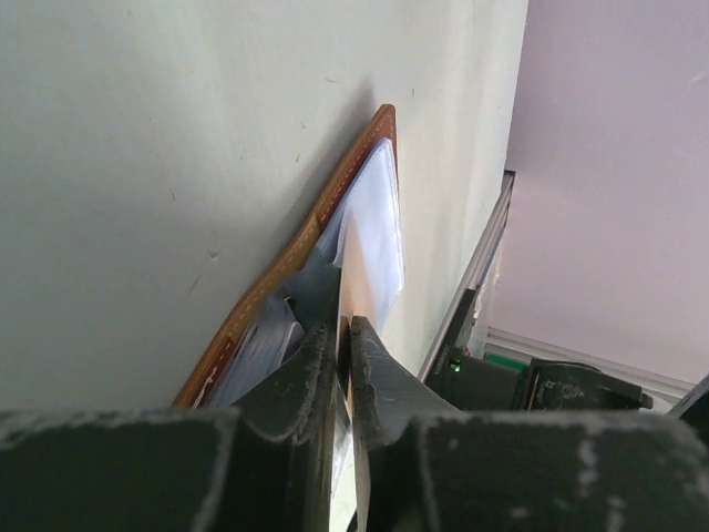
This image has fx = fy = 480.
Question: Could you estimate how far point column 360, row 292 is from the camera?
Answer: Looks like 6.8 inches.

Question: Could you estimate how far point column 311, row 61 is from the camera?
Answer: Looks like 5.1 inches.

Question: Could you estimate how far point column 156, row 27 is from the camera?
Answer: Looks like 3.2 inches.

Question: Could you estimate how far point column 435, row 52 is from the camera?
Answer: Looks like 8.8 inches.

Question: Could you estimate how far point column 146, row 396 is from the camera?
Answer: Looks like 4.0 inches.

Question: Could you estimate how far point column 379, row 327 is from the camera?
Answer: Looks like 8.3 inches.

